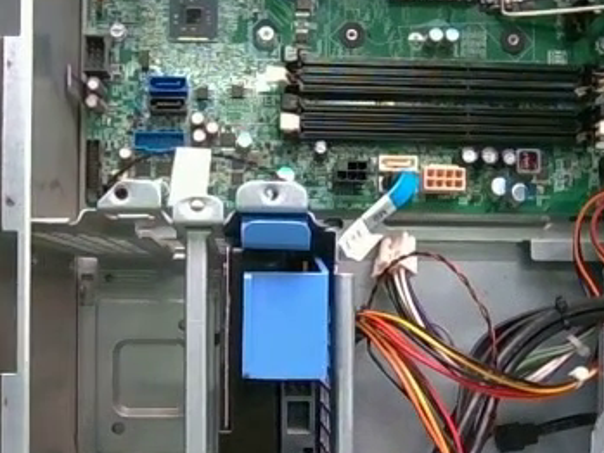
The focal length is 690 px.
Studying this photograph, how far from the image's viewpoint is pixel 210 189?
12.25 inches

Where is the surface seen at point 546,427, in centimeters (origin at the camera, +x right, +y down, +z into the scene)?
(11.7, 9.7, 32.6)

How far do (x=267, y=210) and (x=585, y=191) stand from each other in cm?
21.2

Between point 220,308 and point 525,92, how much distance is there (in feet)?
0.687

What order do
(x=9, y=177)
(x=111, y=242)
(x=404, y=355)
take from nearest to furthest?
(x=9, y=177) → (x=111, y=242) → (x=404, y=355)

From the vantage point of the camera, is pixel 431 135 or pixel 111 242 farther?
pixel 431 135

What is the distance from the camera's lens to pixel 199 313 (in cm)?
17.0

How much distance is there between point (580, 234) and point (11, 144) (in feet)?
0.859

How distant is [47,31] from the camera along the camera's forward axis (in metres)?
0.267

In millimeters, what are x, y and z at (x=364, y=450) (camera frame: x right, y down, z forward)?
(30, 106, 318)

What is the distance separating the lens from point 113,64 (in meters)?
0.313

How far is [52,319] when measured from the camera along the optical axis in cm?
26.9

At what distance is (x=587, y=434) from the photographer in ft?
1.080

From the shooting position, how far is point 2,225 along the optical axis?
15.5 centimetres

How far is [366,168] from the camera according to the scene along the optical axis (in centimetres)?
30.7

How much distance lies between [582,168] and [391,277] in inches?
4.14

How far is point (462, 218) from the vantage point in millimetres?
323

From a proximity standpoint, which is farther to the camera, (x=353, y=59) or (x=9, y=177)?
(x=353, y=59)

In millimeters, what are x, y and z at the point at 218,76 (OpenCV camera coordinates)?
(-38, -68, 317)

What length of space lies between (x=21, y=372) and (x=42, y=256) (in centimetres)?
10.7

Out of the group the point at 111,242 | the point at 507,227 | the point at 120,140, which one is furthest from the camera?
the point at 507,227

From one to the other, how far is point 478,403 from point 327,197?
0.112m

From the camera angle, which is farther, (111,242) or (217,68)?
(217,68)
